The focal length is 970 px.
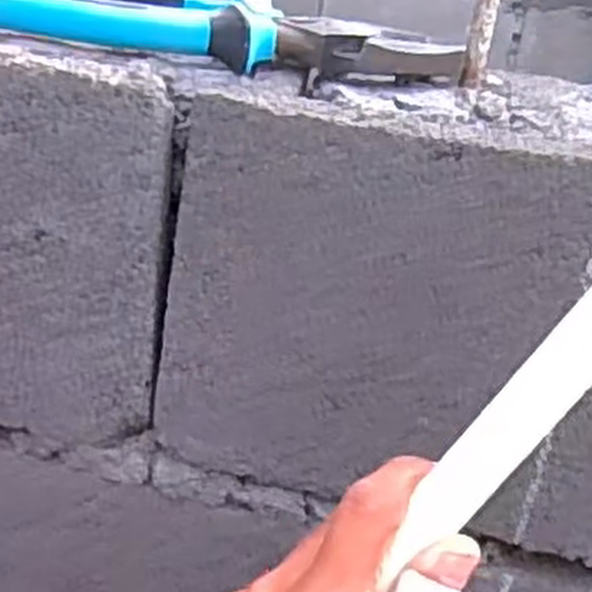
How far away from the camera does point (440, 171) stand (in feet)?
1.28

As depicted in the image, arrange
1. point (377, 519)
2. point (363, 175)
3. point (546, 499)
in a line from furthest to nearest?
point (546, 499), point (363, 175), point (377, 519)

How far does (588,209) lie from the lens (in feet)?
1.26

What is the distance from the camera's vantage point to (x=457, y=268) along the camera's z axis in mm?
409

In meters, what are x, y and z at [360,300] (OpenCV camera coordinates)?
(0.028, 0.001, 0.424)

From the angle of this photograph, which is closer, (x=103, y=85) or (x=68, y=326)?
(x=103, y=85)

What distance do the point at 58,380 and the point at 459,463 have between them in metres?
0.20

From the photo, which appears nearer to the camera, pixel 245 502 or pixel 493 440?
pixel 493 440

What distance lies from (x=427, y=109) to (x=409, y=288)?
0.253ft

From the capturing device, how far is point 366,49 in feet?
1.38

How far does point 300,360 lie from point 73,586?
7.59 inches

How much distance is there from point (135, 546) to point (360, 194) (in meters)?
0.23

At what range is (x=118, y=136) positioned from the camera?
0.41 metres

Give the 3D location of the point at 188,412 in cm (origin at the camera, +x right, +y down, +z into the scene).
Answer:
(-5.1, 5.4, 46.6)

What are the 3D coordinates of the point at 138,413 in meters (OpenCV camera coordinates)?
(-0.076, 0.056, 0.474)

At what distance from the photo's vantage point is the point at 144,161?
41.2 centimetres

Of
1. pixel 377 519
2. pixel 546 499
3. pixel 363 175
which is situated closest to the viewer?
pixel 377 519

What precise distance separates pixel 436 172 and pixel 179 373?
156mm

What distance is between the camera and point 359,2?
1994mm

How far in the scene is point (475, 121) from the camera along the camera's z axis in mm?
403

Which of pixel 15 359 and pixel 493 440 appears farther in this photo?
pixel 15 359

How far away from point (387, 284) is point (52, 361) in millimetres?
168

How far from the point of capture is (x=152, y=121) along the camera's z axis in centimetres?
40.4
